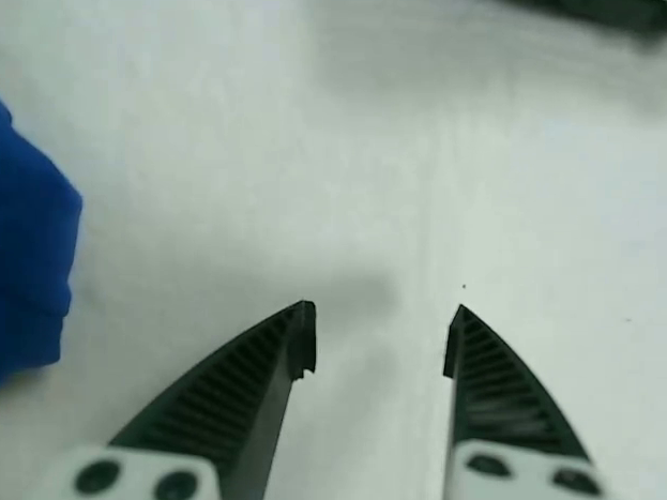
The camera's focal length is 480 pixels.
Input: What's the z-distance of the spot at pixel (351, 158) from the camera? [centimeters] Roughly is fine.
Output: Roughly 15 centimeters
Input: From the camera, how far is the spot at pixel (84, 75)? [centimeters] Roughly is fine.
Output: Roughly 14 centimeters
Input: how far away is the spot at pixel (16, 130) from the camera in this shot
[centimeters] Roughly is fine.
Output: Roughly 13 centimeters
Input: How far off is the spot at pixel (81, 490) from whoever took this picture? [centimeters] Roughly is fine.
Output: Roughly 7 centimeters
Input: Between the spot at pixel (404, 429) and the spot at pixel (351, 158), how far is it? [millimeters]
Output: Roughly 82 millimeters
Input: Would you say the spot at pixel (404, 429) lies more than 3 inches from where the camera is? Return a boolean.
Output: True
